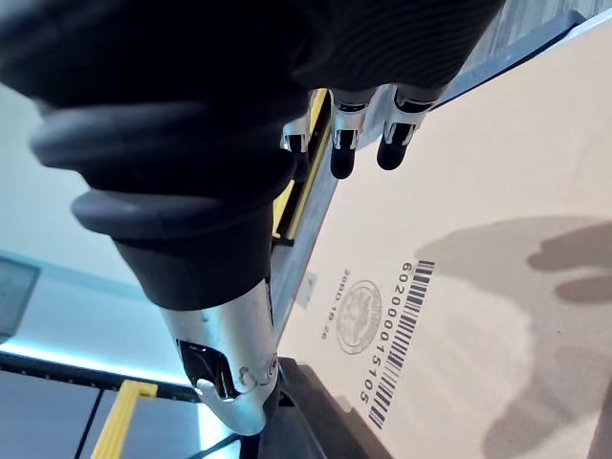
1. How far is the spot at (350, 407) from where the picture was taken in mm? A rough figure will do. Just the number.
214
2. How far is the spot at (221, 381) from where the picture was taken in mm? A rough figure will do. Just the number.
72
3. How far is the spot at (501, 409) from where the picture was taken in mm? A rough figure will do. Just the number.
128
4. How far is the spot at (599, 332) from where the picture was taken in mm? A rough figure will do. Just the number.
110
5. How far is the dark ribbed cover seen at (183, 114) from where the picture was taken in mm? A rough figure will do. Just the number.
43
